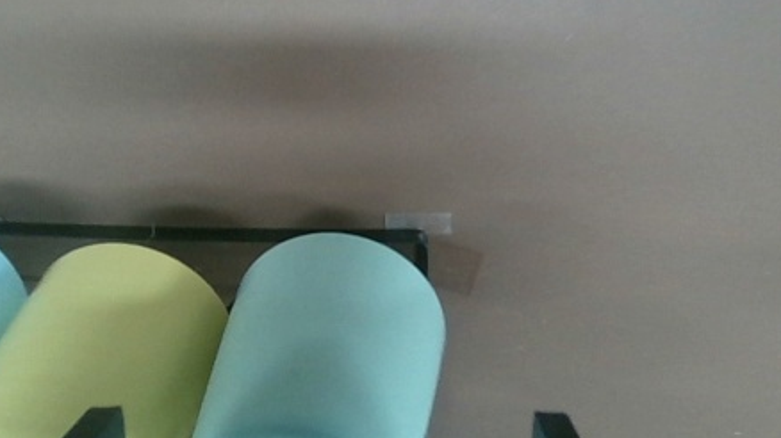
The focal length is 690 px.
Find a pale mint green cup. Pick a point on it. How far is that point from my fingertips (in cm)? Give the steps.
Where the fingertips would meet: pixel (337, 428), depth ≈ 16.4 cm
Pale mint green cup: pixel (314, 406), depth ≈ 17.6 cm
Ahead = object depth - fingertip depth = 17.6 - 16.4 = 1.2 cm
Right of the fingertips ≈ -0.6 cm
Down from the fingertips ≈ -0.1 cm
Total distance = √(ahead² + right² + down²) = √(1.2² + (-0.6)² + (-0.1)²) = 1.3 cm
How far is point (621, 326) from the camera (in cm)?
33.2
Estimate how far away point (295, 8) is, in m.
0.30
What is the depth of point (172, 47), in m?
0.30
